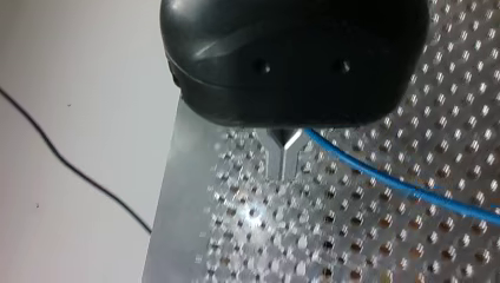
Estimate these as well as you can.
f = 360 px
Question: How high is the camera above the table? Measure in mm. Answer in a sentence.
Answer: The camera is 285 mm above the table.

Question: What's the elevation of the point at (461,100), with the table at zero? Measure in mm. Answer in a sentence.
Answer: Measured up from the table, the point at (461,100) is at 0 mm.

